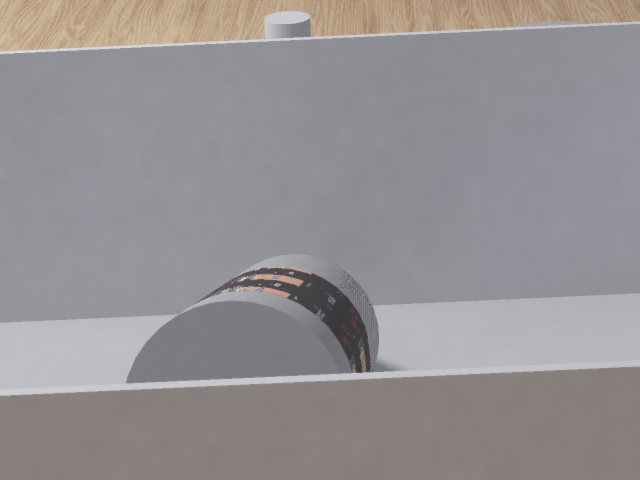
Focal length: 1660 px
Of the two, point (474, 188) and point (287, 260), the farther is point (474, 188).
Of the pair point (4, 24) and point (327, 185), the one farther out is point (4, 24).
From the viewpoint of this photo, point (439, 403) is 0.566 metres away.
Point (166, 31) appears at a camera distance of 1.547 metres.
Point (82, 208) lies at roughly 0.963 metres from the camera.
A string stretched from point (474, 188) to point (439, 403) would measure 0.407 metres.
